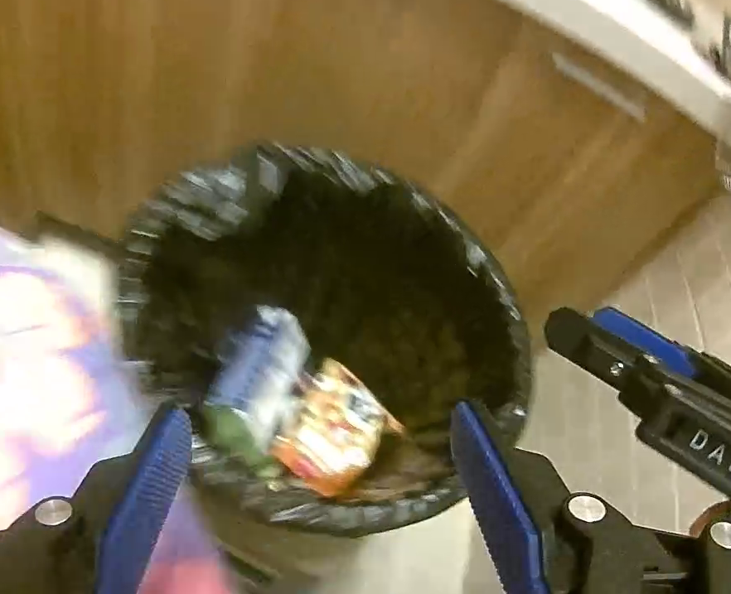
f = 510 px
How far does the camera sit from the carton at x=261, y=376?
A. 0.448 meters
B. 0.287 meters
A
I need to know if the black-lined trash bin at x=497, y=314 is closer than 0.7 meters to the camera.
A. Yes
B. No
A
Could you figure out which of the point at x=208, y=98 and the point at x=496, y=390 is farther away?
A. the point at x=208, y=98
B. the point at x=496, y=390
A
